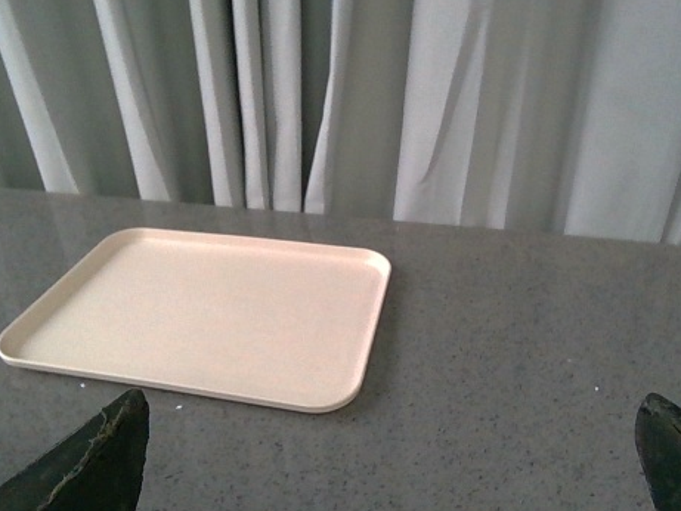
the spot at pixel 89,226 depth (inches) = 27
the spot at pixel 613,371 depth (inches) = 18
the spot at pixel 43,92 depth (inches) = 27
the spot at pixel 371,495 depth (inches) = 14
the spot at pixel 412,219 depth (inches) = 27
